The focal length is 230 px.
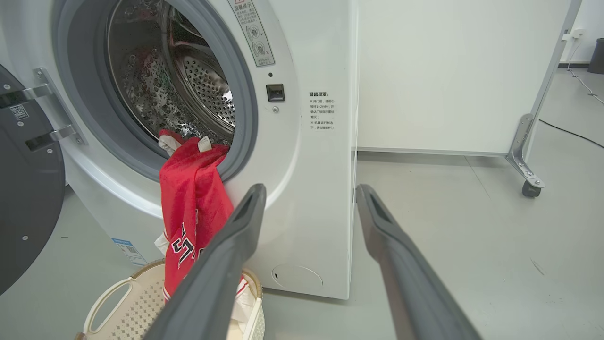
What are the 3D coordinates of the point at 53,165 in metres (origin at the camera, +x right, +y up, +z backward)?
(-0.415, 0.029, -0.375)

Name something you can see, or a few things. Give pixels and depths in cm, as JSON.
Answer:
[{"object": "caster", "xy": [531, 188], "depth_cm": 73.2}]

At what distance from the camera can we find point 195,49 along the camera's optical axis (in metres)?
0.653

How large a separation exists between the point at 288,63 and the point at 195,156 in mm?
273

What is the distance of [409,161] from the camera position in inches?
39.46

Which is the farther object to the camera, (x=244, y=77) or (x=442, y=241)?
(x=442, y=241)

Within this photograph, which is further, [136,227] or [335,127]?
[136,227]

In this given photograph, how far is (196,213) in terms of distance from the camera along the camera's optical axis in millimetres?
407

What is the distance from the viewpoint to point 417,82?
2.535 feet

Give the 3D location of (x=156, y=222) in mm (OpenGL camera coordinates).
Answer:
(-295, -80, -471)

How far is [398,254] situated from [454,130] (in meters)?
0.946

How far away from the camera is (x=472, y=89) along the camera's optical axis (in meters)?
0.745

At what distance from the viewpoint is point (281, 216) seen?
0.390 meters

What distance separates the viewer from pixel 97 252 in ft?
2.360

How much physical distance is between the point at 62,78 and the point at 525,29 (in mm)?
1076

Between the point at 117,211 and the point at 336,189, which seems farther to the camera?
the point at 117,211

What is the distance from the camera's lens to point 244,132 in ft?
1.072

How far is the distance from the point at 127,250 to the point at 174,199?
311 mm
